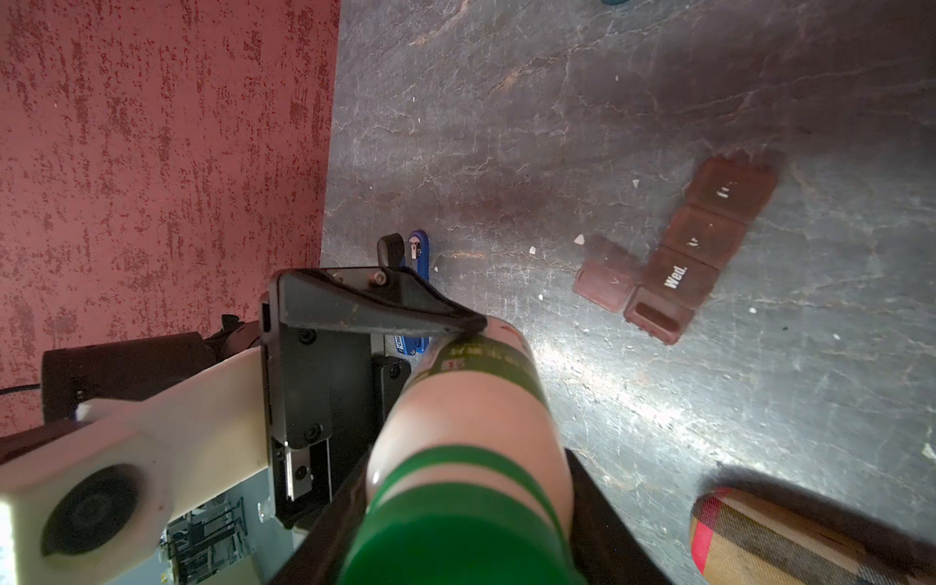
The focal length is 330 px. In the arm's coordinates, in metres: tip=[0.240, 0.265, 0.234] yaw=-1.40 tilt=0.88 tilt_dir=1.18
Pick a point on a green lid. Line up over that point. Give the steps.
Green lid: at (502, 535)
Where the gripper would land: (666, 345)
Gap right in the image ~ 0.035 m (as if seen from straight overhead; perspective puts the point's pixel left of the landing spot)
Gap up in the image ~ 0.016 m (as if seen from straight overhead; perspective puts the point's pixel below the landing spot)
Image right, in the arm's axes = (cos(yaw), sin(yaw)) = (cos(-1.40), sin(-1.40)) = (0.170, -0.985)
Image up, in the arm's axes = (-sin(yaw), cos(yaw)) = (0.985, 0.170)
Move = gap right * image right + gap up * image up = 0.035 * (0.170, -0.985) + 0.016 * (0.985, 0.170) = (0.022, -0.032) m
New position = tip + move = (0.240, 0.265) + (0.022, -0.032) = (0.262, 0.233) m
Length of the move = sqrt(0.022**2 + (-0.032)**2) = 0.039 m
Lined up to begin with (within 0.02 m)? 0.039 >= 0.02, so no
